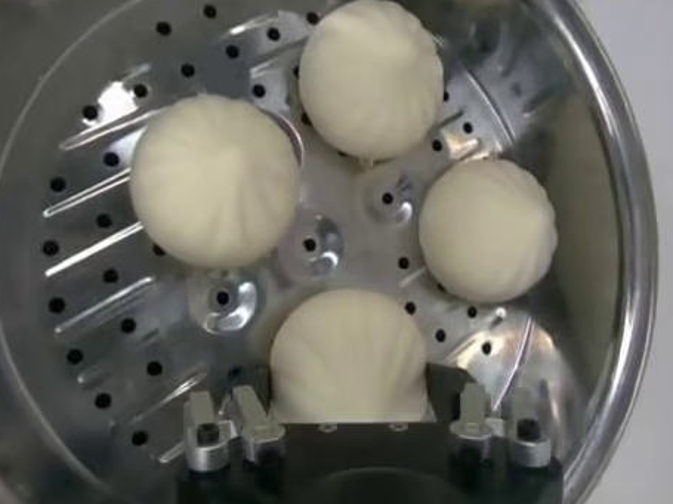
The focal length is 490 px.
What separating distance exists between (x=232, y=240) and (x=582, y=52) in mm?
184

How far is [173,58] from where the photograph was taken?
0.785ft

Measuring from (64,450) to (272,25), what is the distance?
226 mm

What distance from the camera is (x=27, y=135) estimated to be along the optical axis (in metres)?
0.212

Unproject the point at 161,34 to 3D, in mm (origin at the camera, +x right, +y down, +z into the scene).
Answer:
(-85, -106, 239)

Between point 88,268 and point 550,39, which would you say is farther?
point 550,39

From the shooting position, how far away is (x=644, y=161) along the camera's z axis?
23.2 centimetres

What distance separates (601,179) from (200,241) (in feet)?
0.635

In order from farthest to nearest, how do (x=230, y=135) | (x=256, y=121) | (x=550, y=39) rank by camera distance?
(x=550, y=39)
(x=256, y=121)
(x=230, y=135)

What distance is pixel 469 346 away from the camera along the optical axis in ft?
0.898

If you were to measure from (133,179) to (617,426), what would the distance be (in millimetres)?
228

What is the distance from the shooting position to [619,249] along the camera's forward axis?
0.235 m

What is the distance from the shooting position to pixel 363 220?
0.267m

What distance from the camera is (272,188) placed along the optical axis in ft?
0.667

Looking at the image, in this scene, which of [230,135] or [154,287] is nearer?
[230,135]

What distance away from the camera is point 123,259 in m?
0.222

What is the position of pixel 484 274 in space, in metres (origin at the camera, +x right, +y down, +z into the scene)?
(0.073, 0.011, 0.241)

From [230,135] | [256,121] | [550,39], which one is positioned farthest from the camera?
[550,39]

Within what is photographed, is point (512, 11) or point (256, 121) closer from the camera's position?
point (256, 121)

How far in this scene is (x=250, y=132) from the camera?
0.200 m

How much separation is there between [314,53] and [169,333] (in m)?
0.149

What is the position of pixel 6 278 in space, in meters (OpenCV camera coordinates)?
(-0.139, 0.011, 0.201)

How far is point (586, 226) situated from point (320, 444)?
18.0 centimetres
